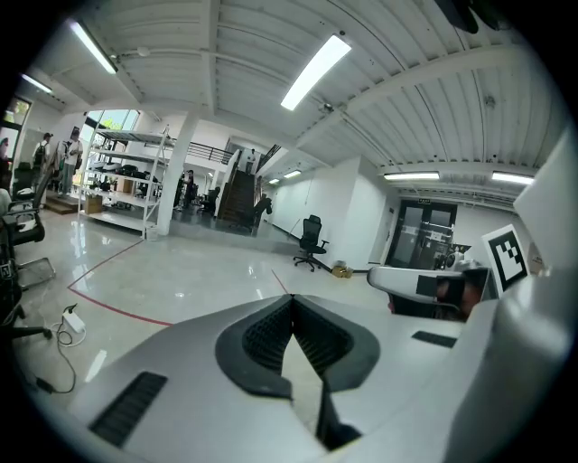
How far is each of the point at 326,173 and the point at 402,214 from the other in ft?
9.50

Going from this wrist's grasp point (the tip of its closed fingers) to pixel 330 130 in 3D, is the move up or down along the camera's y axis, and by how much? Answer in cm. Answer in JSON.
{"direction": "up", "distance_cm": 197.5}

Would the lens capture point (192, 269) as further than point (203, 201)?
No

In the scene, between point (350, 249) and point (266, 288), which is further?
point (350, 249)

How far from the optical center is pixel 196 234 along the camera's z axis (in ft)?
8.54

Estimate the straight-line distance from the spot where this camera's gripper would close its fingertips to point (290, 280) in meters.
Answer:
2.11

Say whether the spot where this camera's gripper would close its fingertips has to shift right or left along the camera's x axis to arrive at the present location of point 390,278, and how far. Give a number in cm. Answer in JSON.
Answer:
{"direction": "right", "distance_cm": 10.3}

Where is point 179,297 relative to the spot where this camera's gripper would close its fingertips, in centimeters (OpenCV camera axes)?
(-104.7, 58.6, 89.2)

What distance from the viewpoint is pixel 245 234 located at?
3209 mm

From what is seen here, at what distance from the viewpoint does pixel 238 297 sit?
134.0 centimetres

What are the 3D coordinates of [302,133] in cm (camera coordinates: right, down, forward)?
(27.9, -212.0, 260.8)

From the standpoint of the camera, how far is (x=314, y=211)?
3887 mm

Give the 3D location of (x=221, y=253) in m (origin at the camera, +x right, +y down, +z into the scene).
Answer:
(-1.252, 0.433, 2.357)

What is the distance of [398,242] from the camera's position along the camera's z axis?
3.74m

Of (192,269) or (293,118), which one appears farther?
(293,118)

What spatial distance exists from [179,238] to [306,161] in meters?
3.98

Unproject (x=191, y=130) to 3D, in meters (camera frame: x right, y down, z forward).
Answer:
(-1.989, -2.038, 2.059)

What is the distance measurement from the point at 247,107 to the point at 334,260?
11.958ft

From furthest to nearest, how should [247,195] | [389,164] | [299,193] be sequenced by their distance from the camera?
[247,195]
[299,193]
[389,164]

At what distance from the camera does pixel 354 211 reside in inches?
113.13

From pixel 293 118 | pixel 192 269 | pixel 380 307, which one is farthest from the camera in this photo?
pixel 293 118

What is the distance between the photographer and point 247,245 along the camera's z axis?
3.07 metres

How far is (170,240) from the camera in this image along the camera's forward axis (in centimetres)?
208.9

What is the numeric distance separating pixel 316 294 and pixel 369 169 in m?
3.02

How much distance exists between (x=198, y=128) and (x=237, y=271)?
8331 mm

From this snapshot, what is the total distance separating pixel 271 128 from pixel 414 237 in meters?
4.97

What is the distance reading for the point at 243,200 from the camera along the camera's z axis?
5.99 m
